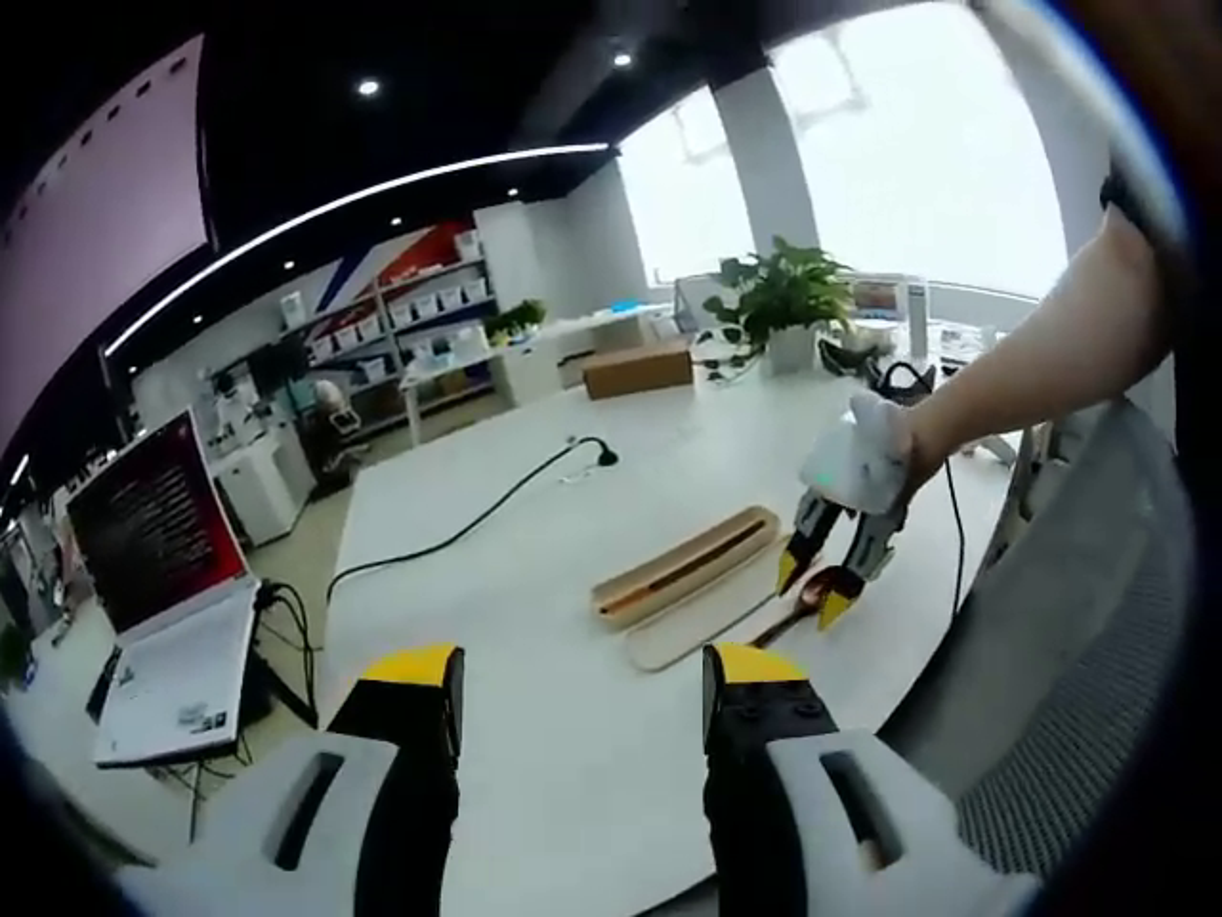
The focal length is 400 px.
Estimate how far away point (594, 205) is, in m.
4.75
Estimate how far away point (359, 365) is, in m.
4.97
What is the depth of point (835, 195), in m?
1.91
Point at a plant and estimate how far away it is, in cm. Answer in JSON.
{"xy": [791, 287], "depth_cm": 86.6}
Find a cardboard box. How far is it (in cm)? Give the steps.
Position in the image: (652, 367)
Edge pixels: (585, 378), (689, 361)
Apparent size = √((689 - 585)² + (378 - 361)²) = 105 px
Real size ≈ 28.8 cm
Distance from the camera = focal length · real size / apparent size = 400 · 28.8 / 105 = 109.7 cm
